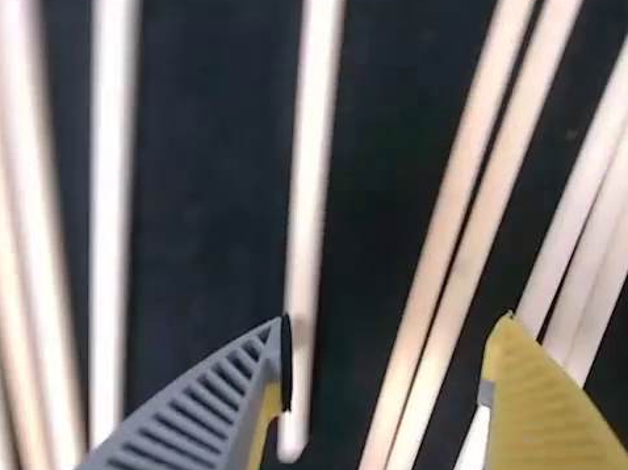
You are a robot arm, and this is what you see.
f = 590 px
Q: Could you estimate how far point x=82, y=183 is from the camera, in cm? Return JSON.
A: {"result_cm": 16.1}
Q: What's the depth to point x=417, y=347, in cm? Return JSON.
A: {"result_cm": 16.0}
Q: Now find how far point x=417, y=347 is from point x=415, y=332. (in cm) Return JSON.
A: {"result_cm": 0.4}
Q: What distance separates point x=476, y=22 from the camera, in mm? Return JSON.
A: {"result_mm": 142}
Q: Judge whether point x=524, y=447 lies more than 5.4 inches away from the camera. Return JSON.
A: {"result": false}
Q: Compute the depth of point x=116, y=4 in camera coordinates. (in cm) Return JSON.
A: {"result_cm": 15.1}
